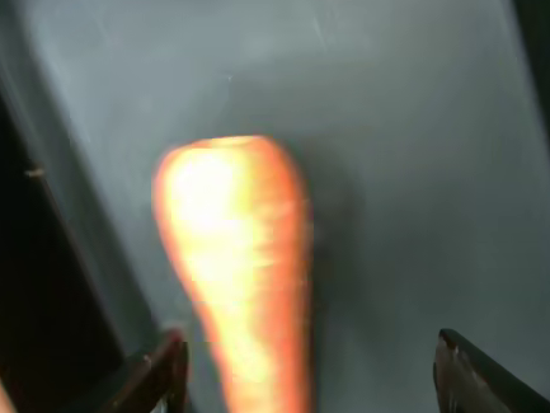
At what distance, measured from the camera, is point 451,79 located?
12.8 centimetres

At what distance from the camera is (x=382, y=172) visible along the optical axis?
0.448 ft

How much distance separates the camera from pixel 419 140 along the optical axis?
13.3 cm

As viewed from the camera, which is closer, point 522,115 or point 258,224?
point 258,224

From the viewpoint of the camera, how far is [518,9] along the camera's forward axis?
0.12 metres

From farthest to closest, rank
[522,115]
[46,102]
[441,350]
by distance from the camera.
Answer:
[46,102]
[522,115]
[441,350]

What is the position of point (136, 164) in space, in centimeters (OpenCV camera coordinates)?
(-4.8, -1.5, 14.9)

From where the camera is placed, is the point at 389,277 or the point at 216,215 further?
the point at 389,277

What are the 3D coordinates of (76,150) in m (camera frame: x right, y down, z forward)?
(-0.069, -0.020, 0.151)

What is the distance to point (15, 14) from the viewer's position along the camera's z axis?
0.14 meters

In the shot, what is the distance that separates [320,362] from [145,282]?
71mm

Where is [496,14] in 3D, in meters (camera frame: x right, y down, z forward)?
(0.069, -0.060, 0.122)

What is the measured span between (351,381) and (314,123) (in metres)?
0.10

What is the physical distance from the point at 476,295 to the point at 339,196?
6.0cm

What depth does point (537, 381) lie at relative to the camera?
14.0 centimetres

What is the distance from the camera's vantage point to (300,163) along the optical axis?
0.461ft

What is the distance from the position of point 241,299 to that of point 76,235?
0.08 metres

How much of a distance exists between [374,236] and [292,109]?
51 millimetres

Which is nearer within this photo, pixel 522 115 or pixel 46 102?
pixel 522 115

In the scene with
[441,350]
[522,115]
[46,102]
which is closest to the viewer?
[441,350]

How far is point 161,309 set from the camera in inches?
6.17

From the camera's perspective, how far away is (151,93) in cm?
14.4

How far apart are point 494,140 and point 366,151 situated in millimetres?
42
